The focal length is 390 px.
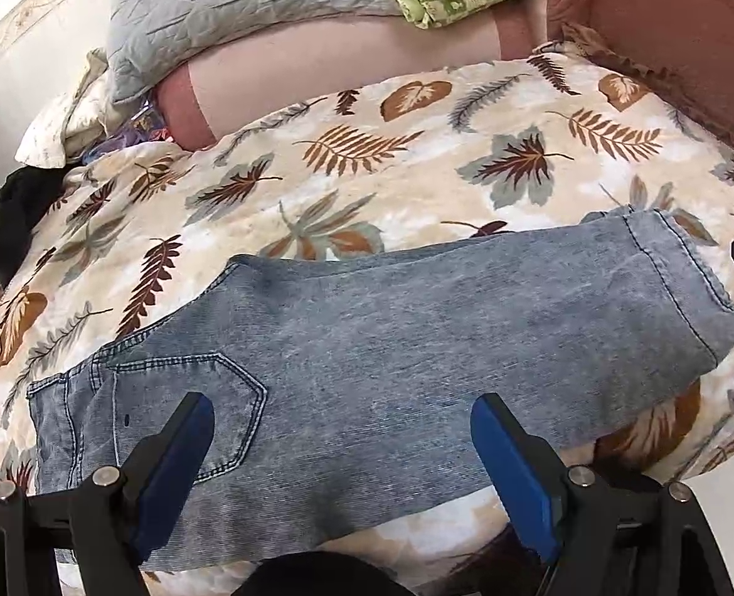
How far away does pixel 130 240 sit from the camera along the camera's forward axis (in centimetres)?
47.8

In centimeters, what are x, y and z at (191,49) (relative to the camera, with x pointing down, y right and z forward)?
(-47.6, -32.6, 56.6)

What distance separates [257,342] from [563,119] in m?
0.49

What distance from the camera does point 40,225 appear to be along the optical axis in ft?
1.97

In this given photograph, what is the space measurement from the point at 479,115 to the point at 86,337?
1.969ft

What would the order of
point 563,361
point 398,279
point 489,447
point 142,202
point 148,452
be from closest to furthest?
point 148,452 → point 489,447 → point 563,361 → point 398,279 → point 142,202

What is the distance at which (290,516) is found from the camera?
0.688 feet

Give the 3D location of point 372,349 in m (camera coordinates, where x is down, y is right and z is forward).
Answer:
(0.037, 0.004, 0.275)

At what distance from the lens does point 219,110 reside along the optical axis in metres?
0.64

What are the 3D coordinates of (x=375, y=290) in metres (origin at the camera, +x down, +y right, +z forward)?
(-0.006, 0.007, 0.309)

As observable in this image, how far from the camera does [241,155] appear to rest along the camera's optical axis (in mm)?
569

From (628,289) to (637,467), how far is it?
0.14m

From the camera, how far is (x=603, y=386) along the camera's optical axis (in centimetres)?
22.7

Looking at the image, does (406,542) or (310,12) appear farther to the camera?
(310,12)

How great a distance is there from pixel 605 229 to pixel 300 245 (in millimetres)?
299

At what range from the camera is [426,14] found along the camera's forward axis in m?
0.54

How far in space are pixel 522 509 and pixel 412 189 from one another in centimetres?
38.4

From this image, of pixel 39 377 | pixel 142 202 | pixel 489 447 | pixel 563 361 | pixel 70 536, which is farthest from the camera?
pixel 142 202

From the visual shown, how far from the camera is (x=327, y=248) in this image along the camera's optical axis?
0.38 metres

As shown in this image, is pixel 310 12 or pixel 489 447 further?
pixel 310 12

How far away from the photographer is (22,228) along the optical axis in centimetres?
55.8

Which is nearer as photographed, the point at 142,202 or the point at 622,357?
the point at 622,357

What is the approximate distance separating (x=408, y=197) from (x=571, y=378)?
0.846 ft
